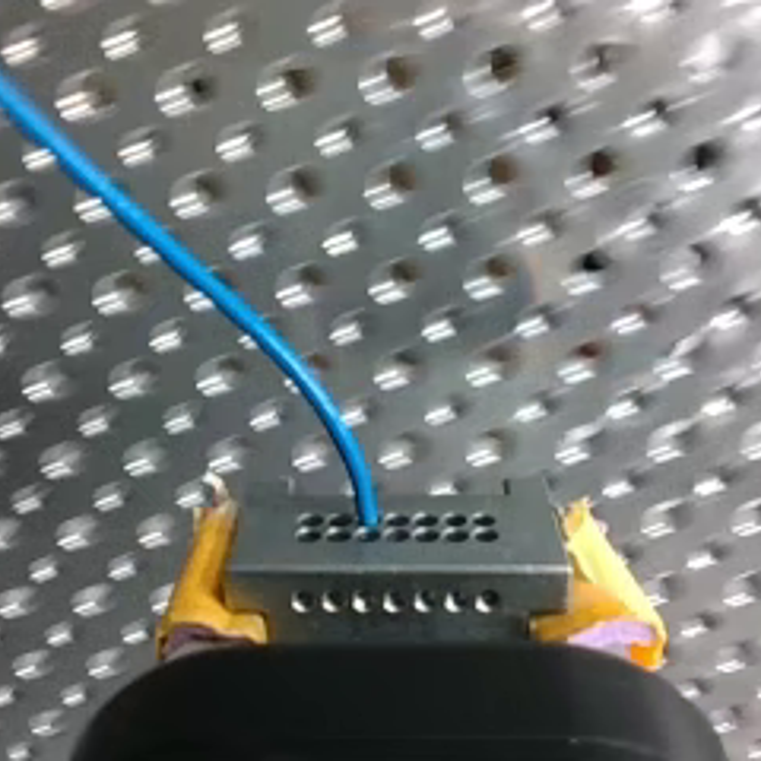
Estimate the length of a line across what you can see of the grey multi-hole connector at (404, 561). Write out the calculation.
Physical size ≈ 4.3 cm
Edge pixels: (229, 561), (565, 561)
Apparent size = 565 − 229 = 336 px
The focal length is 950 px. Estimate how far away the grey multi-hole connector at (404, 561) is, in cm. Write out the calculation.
Distance = focal length × physical size / apparent size = 950 × 4.3 / 336 = 12.2 cm
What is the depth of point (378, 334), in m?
0.207
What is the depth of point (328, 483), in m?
0.224
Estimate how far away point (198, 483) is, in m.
0.226
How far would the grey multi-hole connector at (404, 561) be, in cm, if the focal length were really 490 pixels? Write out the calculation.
Distance = focal length × physical size / apparent size = 490 × 4.3 / 336 = 6.3 cm
